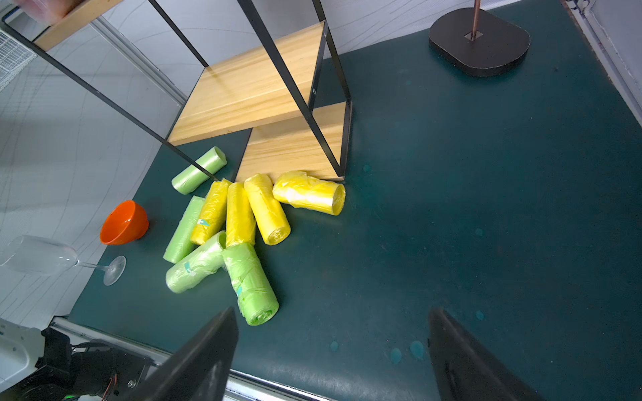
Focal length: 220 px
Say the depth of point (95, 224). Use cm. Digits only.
66.2
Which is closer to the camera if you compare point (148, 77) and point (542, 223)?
point (542, 223)
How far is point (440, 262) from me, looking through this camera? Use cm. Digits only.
31.9
